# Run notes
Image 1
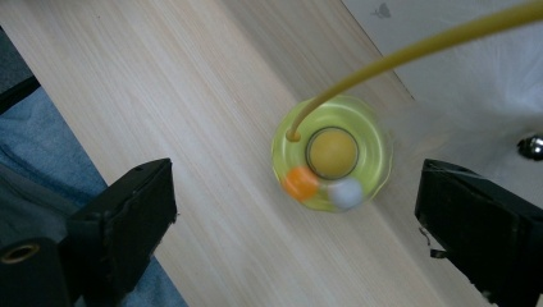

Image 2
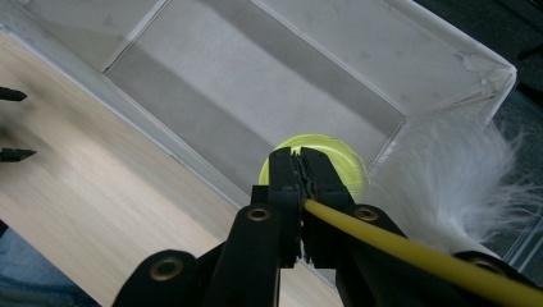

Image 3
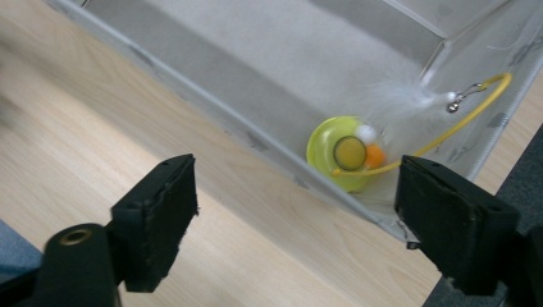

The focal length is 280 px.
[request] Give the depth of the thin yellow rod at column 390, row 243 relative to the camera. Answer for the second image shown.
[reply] Close to 6.0 cm.
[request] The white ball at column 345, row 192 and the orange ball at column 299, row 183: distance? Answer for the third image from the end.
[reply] About 3.3 cm, straight-line.
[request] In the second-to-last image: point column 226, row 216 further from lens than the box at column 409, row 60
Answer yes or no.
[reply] Yes.
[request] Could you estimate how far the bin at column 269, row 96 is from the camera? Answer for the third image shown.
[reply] 36.8 cm, roughly.
